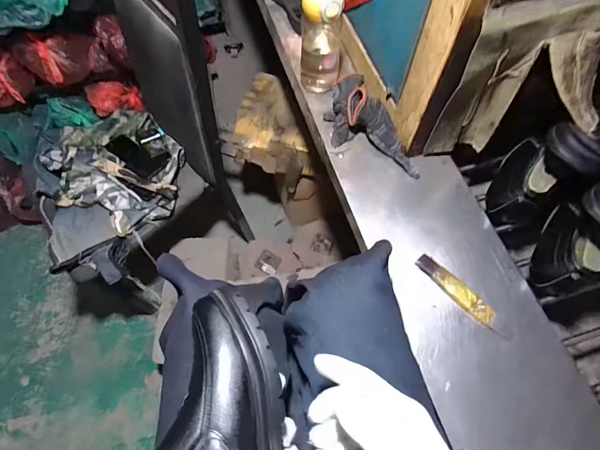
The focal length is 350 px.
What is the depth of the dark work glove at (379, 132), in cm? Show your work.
Edges: (359, 74), (411, 177)
True size: about 21.0 cm
Size in pixels = sqrt((411 - 359)^2 + (177 - 74)^2) = 115 px
Depth = focal length * true size / size in pixels = 350 * 21.0 / 115 = 63.9 cm
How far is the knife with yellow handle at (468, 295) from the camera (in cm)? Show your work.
Edges: (419, 256), (509, 337)
True size: about 18.3 cm
Size in pixels = sqrt((509 - 419)^2 + (337 - 256)^2) = 121 px
Depth = focal length * true size / size in pixels = 350 * 18.3 / 121 = 52.9 cm
